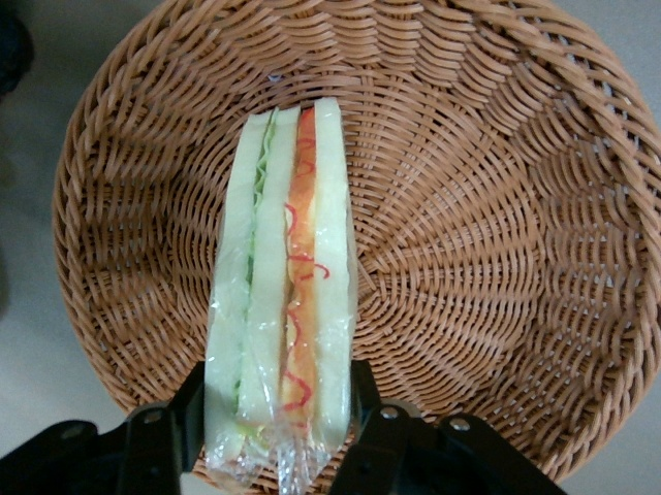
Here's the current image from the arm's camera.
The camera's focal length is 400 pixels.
- how far is it point (414, 17) to the sandwich located at (285, 289)
[inches] Reply in plain English.
- They're about 4.8 inches apart.
- What's the camera depth reading for the reddish-brown wicker basket located at (465, 258), in inches? Reply in plain English.
- Its depth is about 8.3 inches.
- Depth reading at point (243, 72), in inches? Reply in plain English.
- About 7.6 inches.
- Tell me the distance between the camera and the sandwich located at (285, 289). [inches] Reply in plain English.
- I'd say 5.7 inches.
- Work out which of point (568, 350) and point (353, 355) is closer to the camera. Reply in plain English.
- Point (568, 350) is the nearer one.
